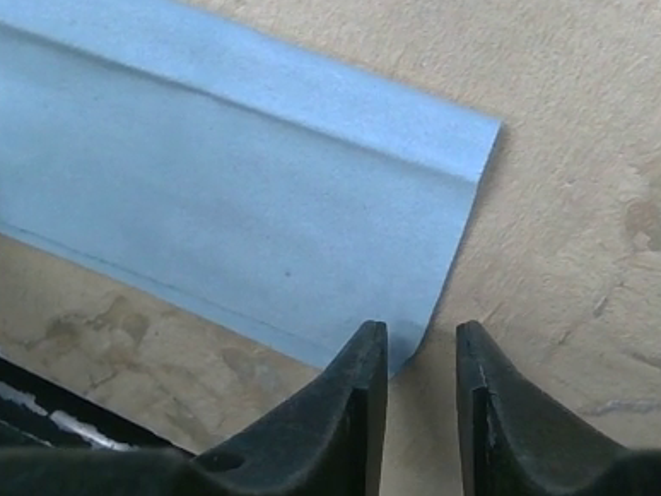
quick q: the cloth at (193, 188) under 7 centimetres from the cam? no
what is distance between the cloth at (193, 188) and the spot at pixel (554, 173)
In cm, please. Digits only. 8.4
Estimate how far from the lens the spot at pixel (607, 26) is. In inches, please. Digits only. 5.3
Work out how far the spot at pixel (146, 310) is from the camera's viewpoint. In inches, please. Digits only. 6.9
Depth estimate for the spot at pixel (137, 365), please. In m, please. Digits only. 0.179
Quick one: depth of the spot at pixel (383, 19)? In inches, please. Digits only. 5.8
